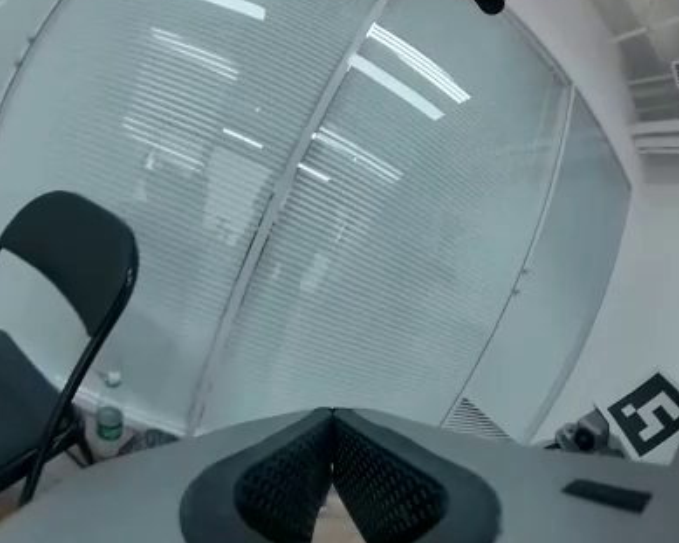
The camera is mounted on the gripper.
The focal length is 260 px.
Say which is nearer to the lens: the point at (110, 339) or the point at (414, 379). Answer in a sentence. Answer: The point at (110, 339) is closest.
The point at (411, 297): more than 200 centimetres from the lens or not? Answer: nope
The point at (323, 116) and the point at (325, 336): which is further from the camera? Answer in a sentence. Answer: The point at (325, 336) sits farther back.
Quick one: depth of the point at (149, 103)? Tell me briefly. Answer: Close to 61.9 centimetres.
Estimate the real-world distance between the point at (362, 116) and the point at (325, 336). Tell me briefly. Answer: Close to 77.3 centimetres.
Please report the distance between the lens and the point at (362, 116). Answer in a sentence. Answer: The depth is 81.3 centimetres.
